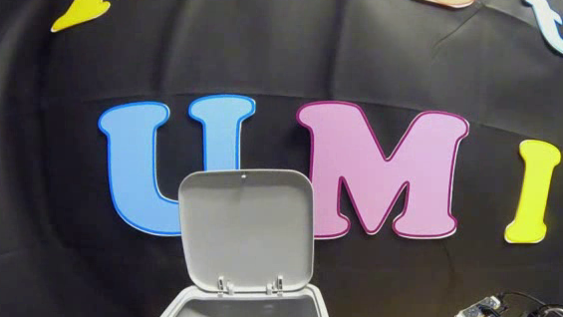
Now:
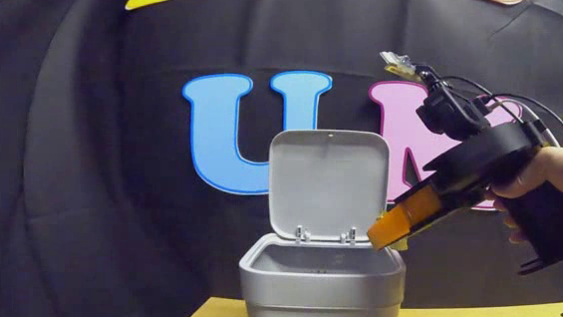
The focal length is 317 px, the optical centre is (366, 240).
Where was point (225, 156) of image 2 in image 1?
[144, 193]
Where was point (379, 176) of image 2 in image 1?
[303, 218]
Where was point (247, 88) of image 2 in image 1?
[164, 117]
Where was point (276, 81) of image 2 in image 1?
[195, 107]
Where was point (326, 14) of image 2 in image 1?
[253, 27]
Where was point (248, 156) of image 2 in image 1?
[167, 193]
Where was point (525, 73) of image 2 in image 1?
[473, 83]
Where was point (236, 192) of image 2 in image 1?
[158, 234]
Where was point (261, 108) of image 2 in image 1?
[179, 138]
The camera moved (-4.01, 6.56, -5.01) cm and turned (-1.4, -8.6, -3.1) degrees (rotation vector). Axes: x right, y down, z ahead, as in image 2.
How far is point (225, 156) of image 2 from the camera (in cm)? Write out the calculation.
Same point in image 1: (144, 193)
Lens distortion: too large to triangulate
Estimated depth ≈ 60.3 cm
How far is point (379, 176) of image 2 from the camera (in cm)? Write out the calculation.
Same point in image 1: (303, 218)
Lens distortion: too large to triangulate
Estimated depth ≈ 49.8 cm
